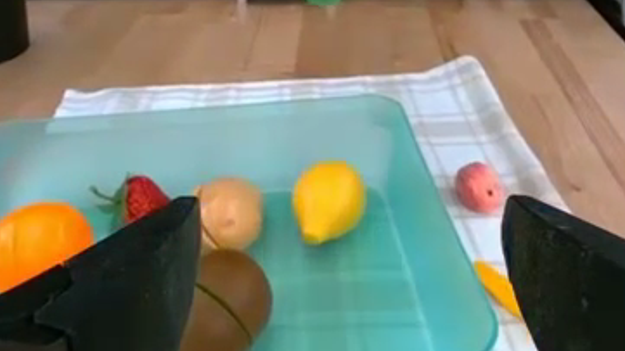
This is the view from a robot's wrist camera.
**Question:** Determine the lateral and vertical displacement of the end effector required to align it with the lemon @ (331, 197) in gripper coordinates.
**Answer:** The alignment correction needed for the lemon @ (331, 197) in the gripper's own frame is 0.9 cm to the right and 9.1 cm down.

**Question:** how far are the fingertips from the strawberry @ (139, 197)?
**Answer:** 25.4 cm from the fingertips.

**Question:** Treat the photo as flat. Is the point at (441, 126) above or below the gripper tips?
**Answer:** In the photo, the point at (441, 126) is above the gripper tips.

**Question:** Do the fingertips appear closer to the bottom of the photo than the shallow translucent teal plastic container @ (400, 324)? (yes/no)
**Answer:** No.

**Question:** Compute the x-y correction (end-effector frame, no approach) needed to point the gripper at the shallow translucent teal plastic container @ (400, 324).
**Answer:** 4.4 cm to the right and 13.9 cm down to line up with the shallow translucent teal plastic container @ (400, 324).

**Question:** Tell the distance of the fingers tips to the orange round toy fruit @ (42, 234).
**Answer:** Approximately 22.9 cm.

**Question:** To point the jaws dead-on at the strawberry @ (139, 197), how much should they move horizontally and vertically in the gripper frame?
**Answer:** To center the strawberry @ (139, 197) on the tool axis, the gripper moves 10.6 cm to the left and 10.0 cm down.

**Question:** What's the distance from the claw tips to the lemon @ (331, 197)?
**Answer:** About 21.2 cm from the lemon @ (331, 197).

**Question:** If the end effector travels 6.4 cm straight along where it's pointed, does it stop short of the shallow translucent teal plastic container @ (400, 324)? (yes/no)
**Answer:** Yes

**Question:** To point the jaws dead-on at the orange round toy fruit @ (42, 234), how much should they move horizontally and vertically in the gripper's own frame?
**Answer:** Aligning the claw with the orange round toy fruit @ (42, 234) in the gripper's own frame takes 14.1 cm to the left and 9.4 cm down.

